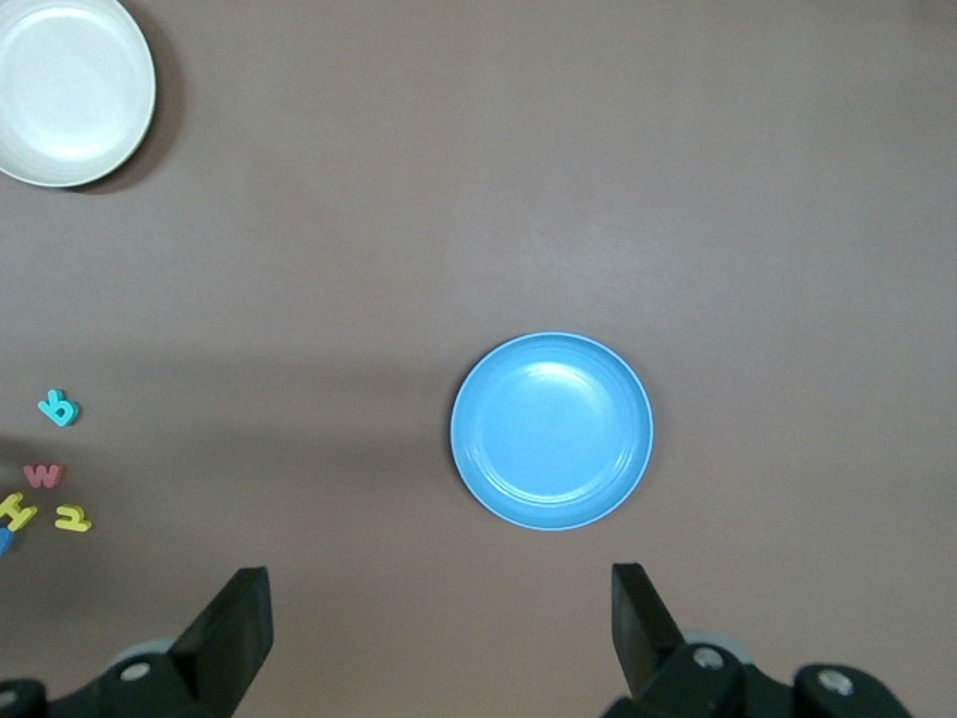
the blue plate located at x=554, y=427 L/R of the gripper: right
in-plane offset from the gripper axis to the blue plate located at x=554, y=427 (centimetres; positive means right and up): (8.7, -5.5)
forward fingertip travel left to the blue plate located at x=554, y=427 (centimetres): 41.5
